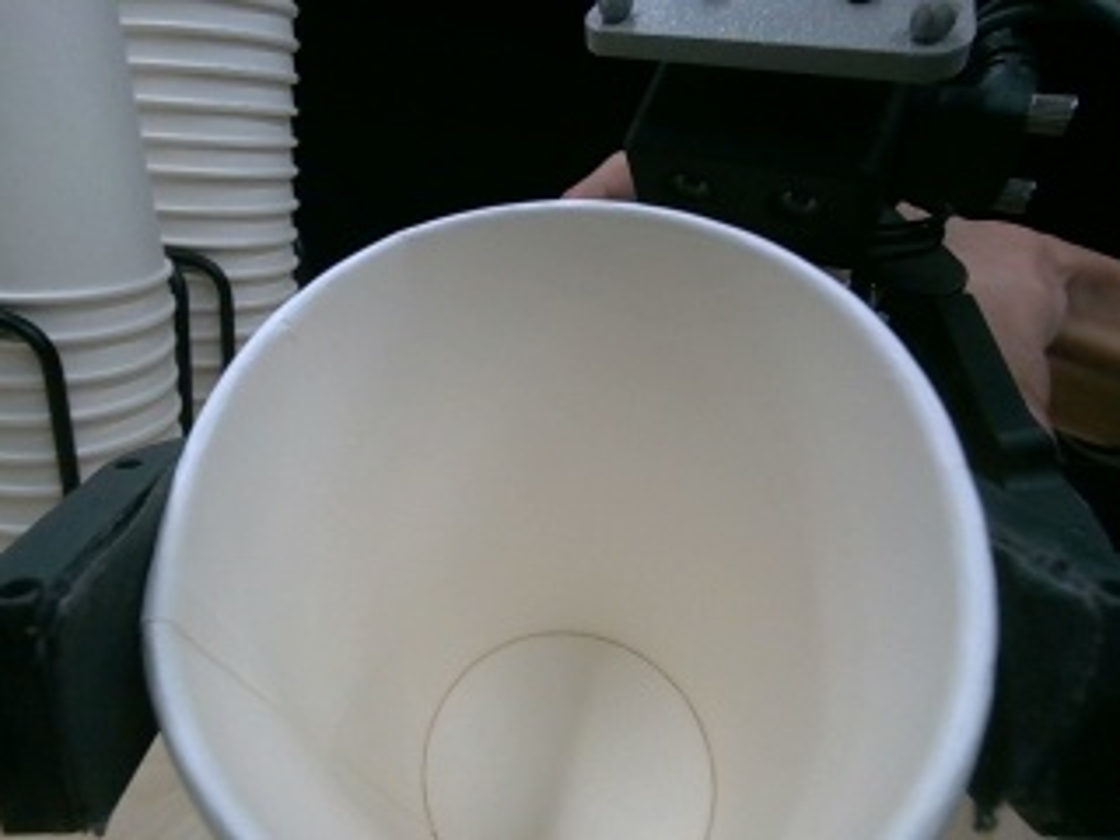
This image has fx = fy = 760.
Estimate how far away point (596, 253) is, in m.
0.09
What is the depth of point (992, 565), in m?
0.07
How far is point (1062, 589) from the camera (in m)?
0.06
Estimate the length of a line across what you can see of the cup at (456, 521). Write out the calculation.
Actual size ≈ 7.5 cm
Endpoints: (169, 521), (981, 521)
Apparent size = 981 − 169 = 812 px
